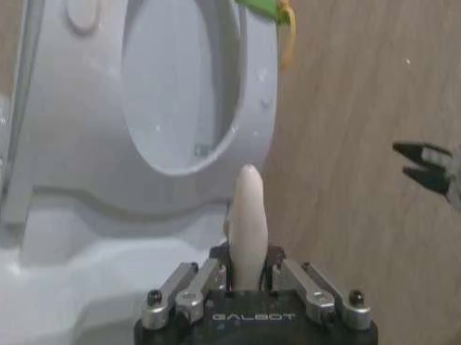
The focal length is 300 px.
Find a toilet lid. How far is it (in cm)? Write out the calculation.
Pixel: (144, 99)
Opposite edges: (18, 78), (275, 78)
Apparent span = 275 − 18 = 257 px
Real span ≈ 35.9 cm
Distance = focal length × real span / apparent span = 300 × 35.9 / 257 = 41.9 cm
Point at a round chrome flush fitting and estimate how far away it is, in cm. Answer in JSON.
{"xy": [82, 4], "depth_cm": 30.2}
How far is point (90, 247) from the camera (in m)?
0.416
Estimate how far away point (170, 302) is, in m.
0.125
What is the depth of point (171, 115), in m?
0.498
